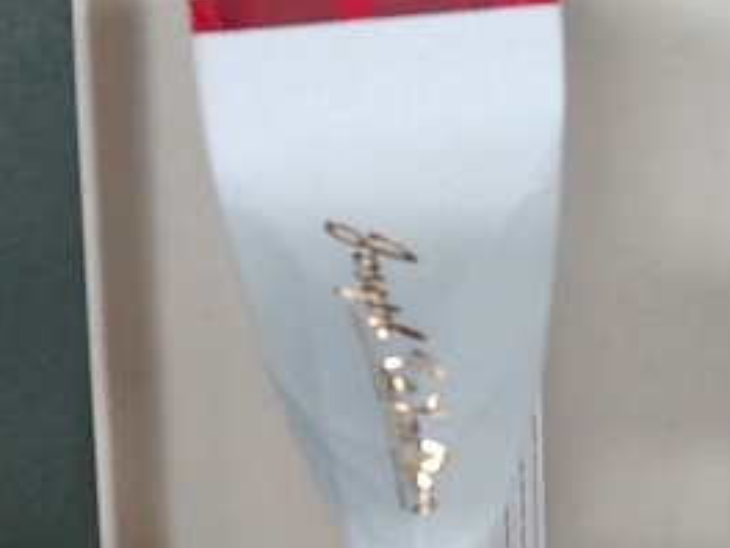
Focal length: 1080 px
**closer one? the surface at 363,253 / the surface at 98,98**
surface at 363,253

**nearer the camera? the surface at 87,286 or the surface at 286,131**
surface at 286,131

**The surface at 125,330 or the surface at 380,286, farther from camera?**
surface at 125,330

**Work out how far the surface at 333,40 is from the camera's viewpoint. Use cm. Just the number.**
12.0

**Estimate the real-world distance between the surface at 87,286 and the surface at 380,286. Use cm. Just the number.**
9.4

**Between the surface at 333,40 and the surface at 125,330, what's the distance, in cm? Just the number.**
10.3

